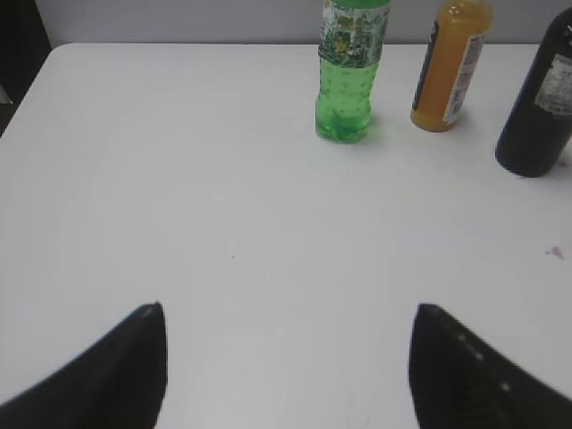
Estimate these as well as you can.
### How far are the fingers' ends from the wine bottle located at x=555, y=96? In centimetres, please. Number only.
40.8

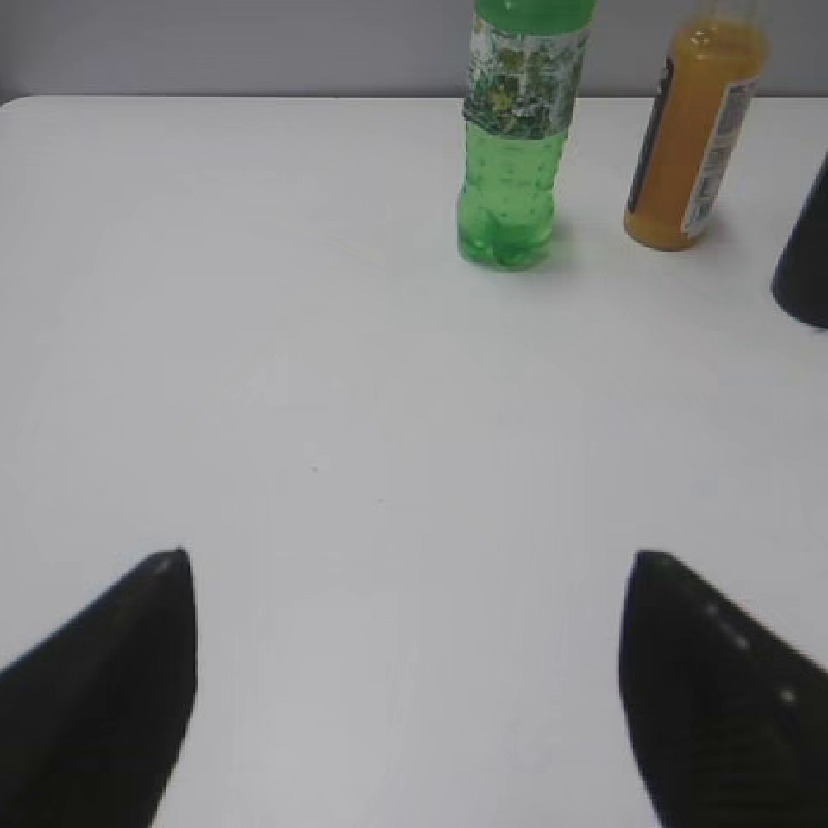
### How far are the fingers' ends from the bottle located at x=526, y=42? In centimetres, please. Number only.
38.0

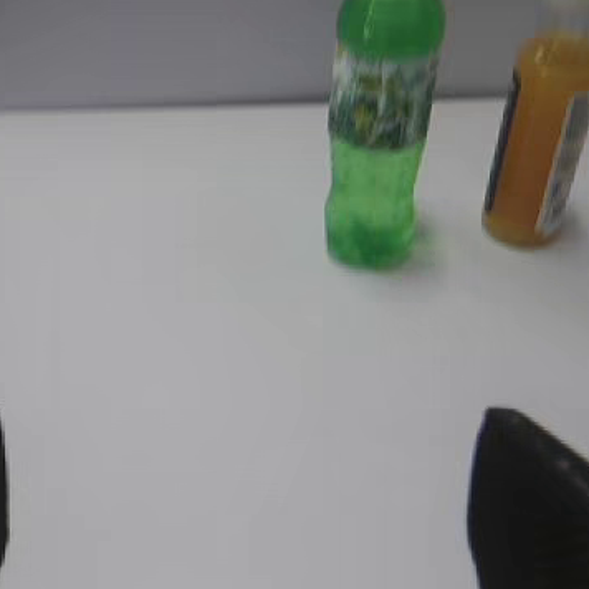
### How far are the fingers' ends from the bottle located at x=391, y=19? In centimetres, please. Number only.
37.7

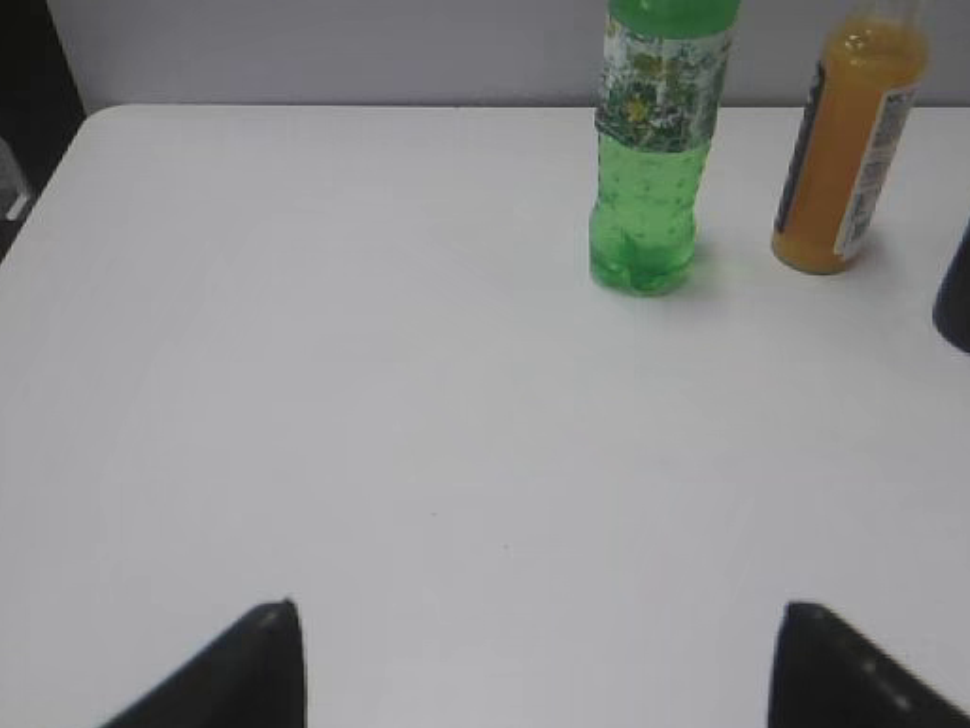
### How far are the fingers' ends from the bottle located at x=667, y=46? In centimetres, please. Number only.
38.0

